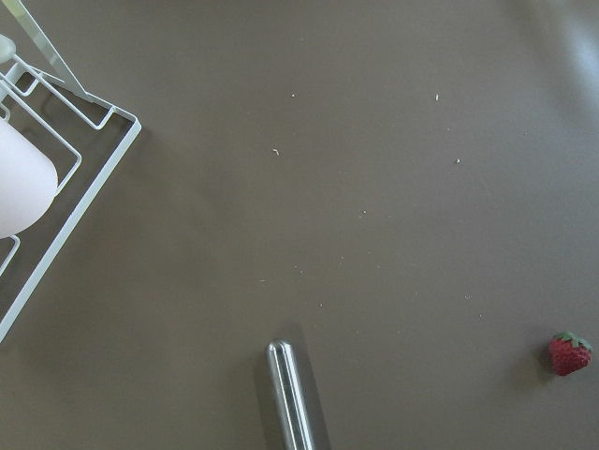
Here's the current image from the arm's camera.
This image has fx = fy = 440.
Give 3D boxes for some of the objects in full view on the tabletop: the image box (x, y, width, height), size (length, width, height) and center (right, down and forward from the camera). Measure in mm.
1. red strawberry: [549, 332, 43, 44]; [32, 25, 31]; [223, 109, 365] mm

